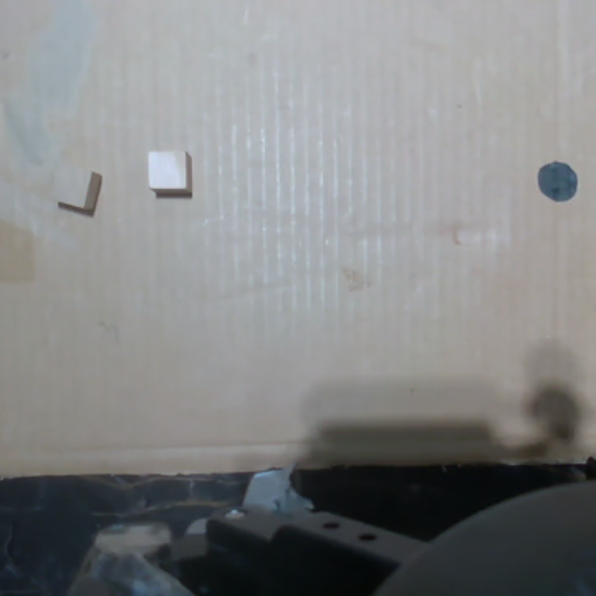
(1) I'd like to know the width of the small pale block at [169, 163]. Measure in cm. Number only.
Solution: 2.1
